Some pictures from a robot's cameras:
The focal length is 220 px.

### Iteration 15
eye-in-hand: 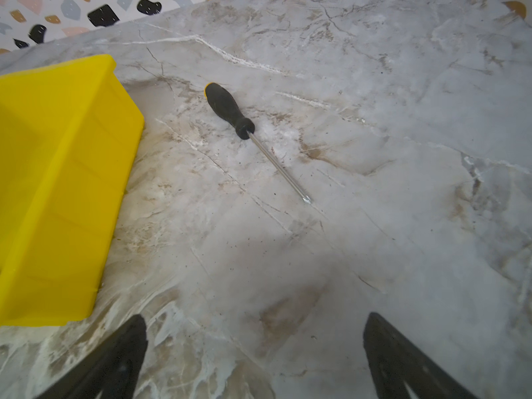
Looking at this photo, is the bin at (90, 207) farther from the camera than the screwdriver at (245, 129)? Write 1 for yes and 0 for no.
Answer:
0

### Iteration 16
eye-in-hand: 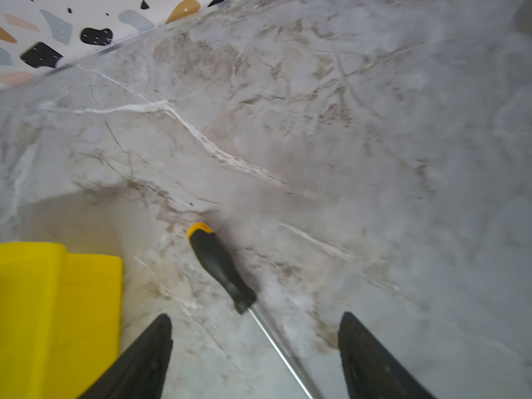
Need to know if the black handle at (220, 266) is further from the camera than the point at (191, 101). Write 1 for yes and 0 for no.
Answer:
0
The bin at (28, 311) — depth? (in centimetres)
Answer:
23.5 cm
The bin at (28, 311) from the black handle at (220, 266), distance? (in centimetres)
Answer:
23.5 cm
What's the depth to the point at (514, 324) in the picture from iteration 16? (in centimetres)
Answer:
17.1 cm
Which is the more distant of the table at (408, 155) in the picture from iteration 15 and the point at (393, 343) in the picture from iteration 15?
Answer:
the table at (408, 155) in the picture from iteration 15

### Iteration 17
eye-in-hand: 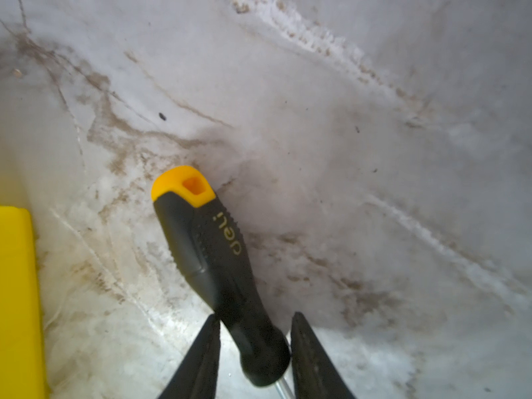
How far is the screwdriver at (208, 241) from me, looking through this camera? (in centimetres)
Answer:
8.0 cm
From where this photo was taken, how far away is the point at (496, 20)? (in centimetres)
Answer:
8.1 cm
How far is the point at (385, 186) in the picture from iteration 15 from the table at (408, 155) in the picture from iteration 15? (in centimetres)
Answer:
4.0 cm
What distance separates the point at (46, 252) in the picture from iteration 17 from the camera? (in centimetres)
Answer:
11.8 cm
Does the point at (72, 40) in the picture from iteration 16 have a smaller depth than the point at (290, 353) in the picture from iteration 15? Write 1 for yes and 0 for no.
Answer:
0
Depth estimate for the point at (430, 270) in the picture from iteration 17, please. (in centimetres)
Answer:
9.3 cm
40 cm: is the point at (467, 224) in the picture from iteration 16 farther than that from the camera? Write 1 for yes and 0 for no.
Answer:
0
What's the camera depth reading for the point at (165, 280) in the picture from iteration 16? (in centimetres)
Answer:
22.3 cm
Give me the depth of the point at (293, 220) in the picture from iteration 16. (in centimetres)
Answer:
21.4 cm
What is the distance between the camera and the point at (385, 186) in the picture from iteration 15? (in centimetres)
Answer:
20.2 cm
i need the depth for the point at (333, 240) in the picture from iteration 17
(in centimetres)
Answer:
9.6 cm
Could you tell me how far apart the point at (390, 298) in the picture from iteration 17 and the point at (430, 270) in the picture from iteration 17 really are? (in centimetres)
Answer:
1.8 cm
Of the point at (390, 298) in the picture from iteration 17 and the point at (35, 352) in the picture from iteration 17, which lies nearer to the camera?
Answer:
the point at (390, 298) in the picture from iteration 17
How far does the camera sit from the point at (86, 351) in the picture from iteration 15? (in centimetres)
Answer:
17.2 cm
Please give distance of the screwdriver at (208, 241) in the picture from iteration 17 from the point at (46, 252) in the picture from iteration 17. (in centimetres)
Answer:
10.9 cm
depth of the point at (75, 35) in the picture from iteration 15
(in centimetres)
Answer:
46.0 cm
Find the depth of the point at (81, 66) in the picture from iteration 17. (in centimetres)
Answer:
10.4 cm
